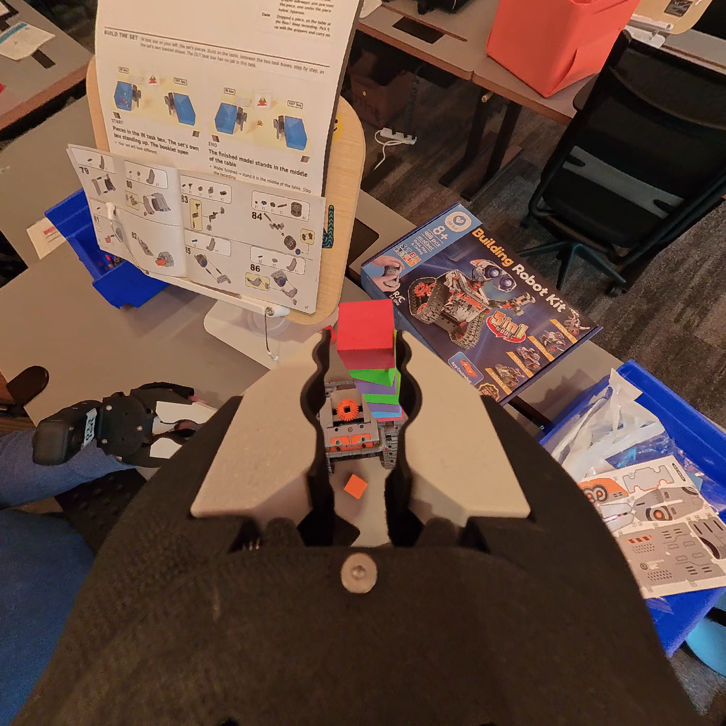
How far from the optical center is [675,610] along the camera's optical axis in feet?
1.055

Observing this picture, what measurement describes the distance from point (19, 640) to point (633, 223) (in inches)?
70.49

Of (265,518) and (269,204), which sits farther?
(269,204)

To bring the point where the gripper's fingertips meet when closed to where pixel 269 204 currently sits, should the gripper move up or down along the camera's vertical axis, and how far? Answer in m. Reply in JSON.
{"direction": "up", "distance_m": 0.158}

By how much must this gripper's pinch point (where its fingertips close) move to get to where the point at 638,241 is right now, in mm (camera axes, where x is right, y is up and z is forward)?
(1056, 453, 1016)

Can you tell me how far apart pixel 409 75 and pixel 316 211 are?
2521mm

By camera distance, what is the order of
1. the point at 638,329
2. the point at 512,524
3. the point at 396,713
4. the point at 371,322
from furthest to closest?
the point at 638,329 > the point at 371,322 > the point at 512,524 > the point at 396,713

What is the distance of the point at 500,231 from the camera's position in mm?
1854

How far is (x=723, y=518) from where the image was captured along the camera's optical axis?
369 millimetres

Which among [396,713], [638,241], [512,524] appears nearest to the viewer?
[396,713]

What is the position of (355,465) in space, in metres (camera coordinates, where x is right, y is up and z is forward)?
(-0.012, -0.161, 0.478)

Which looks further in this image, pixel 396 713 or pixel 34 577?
pixel 34 577

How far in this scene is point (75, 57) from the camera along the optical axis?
1350 millimetres

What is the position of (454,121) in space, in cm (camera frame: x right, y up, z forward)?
(65.4, 173.0, 218.2)

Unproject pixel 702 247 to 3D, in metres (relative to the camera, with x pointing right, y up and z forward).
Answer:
(1.917, 0.654, 1.719)

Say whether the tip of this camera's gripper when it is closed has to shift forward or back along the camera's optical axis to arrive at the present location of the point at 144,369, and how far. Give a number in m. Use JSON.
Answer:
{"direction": "forward", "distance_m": 0.404}

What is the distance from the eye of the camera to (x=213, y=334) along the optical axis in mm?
568

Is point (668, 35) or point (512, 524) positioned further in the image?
point (668, 35)

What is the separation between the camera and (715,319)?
1.578 meters

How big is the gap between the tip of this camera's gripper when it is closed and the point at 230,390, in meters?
0.450

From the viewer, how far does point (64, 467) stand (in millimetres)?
420

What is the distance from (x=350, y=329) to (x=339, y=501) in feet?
1.294

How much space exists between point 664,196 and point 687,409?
1089 millimetres

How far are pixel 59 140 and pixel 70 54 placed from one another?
442 mm

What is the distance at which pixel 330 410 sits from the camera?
394mm

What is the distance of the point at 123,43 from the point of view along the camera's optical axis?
0.318 metres

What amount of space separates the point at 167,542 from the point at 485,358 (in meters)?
0.458
